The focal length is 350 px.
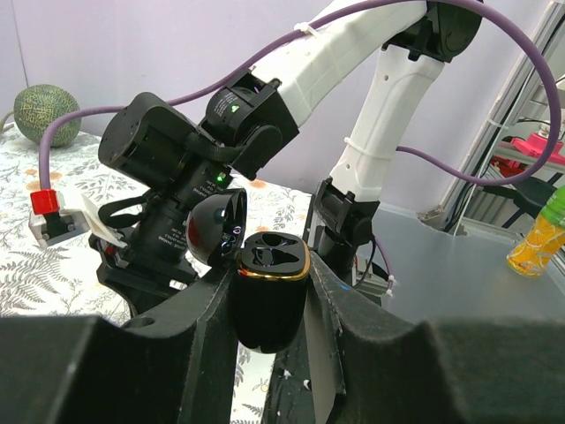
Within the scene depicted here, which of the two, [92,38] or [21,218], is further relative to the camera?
[92,38]

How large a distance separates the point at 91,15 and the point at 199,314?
2.859ft

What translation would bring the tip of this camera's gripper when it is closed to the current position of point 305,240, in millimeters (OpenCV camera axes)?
(56, 28, 479)

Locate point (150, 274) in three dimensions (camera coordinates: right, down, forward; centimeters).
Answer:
(-11.2, 5.3, 31.0)

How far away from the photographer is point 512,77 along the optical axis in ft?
2.07

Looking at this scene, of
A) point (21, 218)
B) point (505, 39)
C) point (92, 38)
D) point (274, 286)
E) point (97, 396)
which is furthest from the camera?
point (92, 38)

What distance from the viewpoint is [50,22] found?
2.460 ft

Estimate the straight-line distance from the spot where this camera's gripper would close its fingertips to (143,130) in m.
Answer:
0.17

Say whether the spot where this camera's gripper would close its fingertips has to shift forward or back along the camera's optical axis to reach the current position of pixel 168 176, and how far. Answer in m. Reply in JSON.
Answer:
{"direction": "forward", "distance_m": 0.141}

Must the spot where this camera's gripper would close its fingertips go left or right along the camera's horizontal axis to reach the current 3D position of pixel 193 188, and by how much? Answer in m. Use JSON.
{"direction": "left", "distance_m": 0.069}

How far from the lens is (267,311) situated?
0.10 m

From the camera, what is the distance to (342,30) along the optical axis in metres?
0.32

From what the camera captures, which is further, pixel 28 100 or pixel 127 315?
pixel 28 100

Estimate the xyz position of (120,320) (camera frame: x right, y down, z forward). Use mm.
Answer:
(-185, 125, 410)

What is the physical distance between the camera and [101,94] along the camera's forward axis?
81.1 centimetres

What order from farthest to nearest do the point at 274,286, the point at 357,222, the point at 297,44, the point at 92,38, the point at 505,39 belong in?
1. the point at 92,38
2. the point at 505,39
3. the point at 357,222
4. the point at 297,44
5. the point at 274,286

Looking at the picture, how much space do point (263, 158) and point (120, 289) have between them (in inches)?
6.75

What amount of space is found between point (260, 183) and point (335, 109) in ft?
0.74

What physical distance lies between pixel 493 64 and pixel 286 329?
74.3cm

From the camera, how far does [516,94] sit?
0.63m

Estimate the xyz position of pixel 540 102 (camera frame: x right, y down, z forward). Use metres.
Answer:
(0.487, -0.206, 0.629)

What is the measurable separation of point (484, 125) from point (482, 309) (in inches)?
14.23

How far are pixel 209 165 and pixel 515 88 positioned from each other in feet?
2.05

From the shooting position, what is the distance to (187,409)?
0.06m

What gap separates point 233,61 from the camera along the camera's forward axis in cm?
72.2

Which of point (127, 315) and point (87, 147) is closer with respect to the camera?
point (127, 315)

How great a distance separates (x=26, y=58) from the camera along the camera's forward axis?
80.1cm
